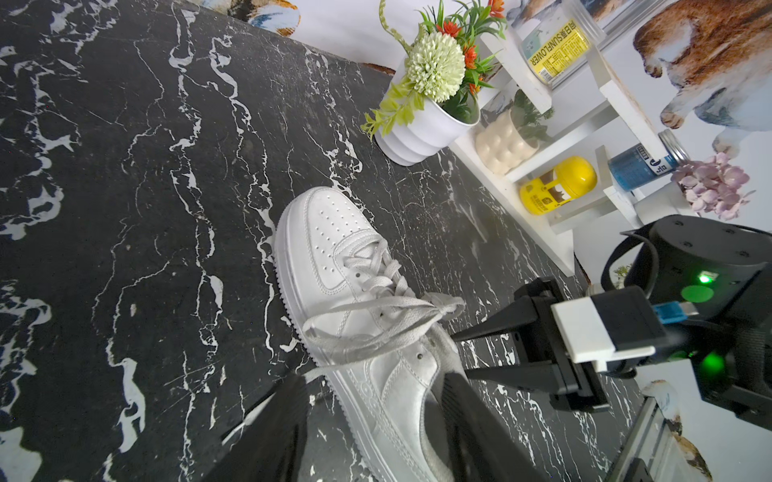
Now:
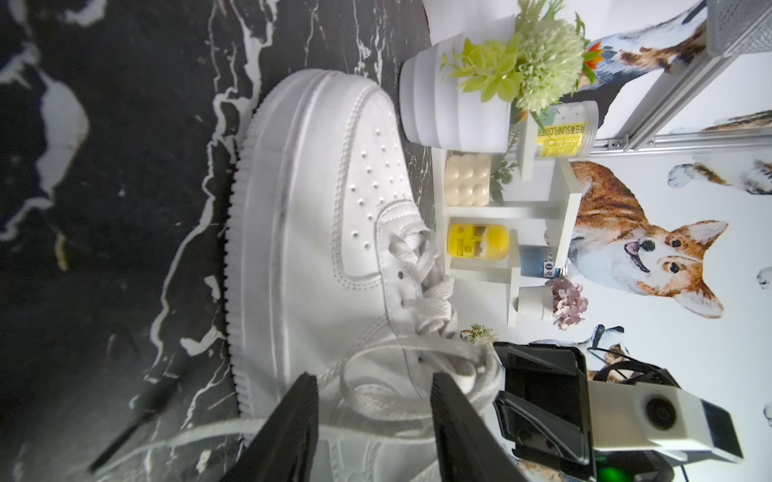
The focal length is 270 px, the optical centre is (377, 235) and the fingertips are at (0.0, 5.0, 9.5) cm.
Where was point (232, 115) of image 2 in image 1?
[266, 247]
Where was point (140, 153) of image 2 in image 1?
[239, 282]
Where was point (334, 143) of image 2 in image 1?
[301, 233]
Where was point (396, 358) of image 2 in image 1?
[367, 318]
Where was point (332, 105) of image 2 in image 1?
[295, 217]
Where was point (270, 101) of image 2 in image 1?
[277, 230]
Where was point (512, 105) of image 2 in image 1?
[437, 104]
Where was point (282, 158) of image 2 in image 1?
[284, 253]
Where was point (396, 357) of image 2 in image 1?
[367, 317]
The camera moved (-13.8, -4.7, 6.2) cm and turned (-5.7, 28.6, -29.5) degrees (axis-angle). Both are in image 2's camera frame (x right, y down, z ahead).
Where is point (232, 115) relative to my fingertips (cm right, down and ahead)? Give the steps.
Match in image 1: (266, 247)
Lens distortion: small
Corrected for the turn = (266, 247) rotated by (5.7, -28.6, 29.5) degrees = (72, 92)
Shift in x = 72 - 232 = -160 px
Pixels from centre = 72 - 377 = -305 px
Depth = (focal length * move right - pixels from centre * move ahead) / shift = (270 * (-13.8) - (-305) * 6.2) / (-160) = (-3726 - (-1891)) / (-160) = -1835 / (-160) = 11.5 cm
Right of the camera ≈ -6.2 cm
Down from the camera ≈ -4.8 cm
From the fingertips = (right, down, depth) - fingertips = (-6.2, -4.8, 11.5) - (0.0, 5.0, 9.5) = (-6.2, -9.8, 2.0) cm
Is that point where the fingertips would close? no
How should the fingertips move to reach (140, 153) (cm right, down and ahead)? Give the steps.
Match in image 1: (239, 282)
Lens distortion: small
Corrected for the turn = (239, 282) rotated by (5.7, -28.6, 29.5) degrees = (-14, 109)
Shift in x = -14 - 140 = -154 px
Pixels from centre = -14 - 377 = -391 px
Depth = (focal length * move right - pixels from centre * move ahead) / shift = (270 * (-13.8) - (-391) * 6.2) / (-154) = (-3726 - (-2424.2)) / (-154) = -1301.8 / (-154) = 8.5 cm
Right of the camera ≈ -7.5 cm
Down from the camera ≈ -2.4 cm
From the fingertips = (right, down, depth) - fingertips = (-7.5, -2.4, 8.5) - (0.0, 5.0, 9.5) = (-7.5, -7.4, -1.0) cm
Is that point where the fingertips would close? no
